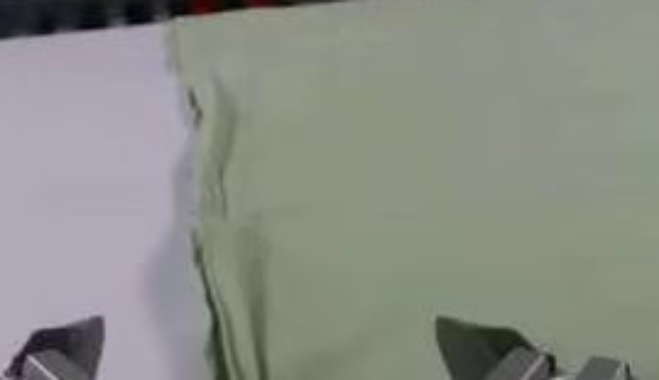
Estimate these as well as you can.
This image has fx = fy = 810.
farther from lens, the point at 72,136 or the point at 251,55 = point at 251,55
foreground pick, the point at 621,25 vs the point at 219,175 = point at 219,175
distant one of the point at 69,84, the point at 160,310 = point at 69,84
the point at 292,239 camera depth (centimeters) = 33
